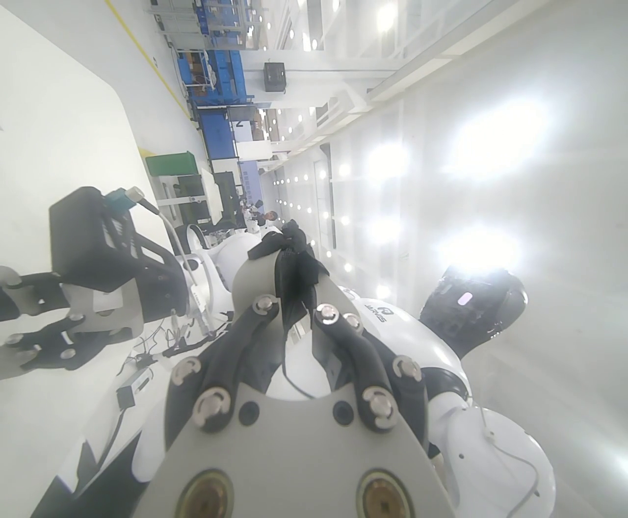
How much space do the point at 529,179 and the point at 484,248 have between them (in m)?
0.731

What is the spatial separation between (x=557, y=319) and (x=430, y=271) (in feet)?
4.535

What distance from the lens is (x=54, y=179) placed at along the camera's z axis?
32.2 cm

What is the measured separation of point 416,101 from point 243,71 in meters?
3.073

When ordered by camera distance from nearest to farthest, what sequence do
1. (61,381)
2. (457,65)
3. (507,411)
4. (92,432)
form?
(61,381) < (92,432) < (457,65) < (507,411)

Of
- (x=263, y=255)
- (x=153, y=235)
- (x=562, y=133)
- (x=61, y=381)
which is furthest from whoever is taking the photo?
(x=562, y=133)

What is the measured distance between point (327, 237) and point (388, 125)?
374.7cm

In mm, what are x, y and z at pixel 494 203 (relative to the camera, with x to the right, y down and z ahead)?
(2040, -571, 2318)

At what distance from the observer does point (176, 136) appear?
3606 millimetres

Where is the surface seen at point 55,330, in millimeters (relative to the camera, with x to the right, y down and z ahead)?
(-192, 57, 171)

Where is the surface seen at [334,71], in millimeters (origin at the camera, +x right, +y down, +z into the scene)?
(511, -2893, 3410)

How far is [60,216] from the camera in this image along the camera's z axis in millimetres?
156

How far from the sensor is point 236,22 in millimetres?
4279

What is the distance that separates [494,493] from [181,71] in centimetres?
632.2

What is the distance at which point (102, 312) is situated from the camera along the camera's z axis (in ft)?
0.609

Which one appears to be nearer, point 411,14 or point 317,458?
point 317,458

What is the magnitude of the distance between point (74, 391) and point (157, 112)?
12.428 feet

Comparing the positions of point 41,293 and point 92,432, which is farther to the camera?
point 92,432

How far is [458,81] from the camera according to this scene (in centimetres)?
243.9

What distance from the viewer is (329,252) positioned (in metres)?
7.040

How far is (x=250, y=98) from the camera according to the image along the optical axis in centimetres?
407.4

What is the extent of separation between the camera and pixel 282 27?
501.5cm

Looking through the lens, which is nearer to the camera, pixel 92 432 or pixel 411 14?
pixel 92 432
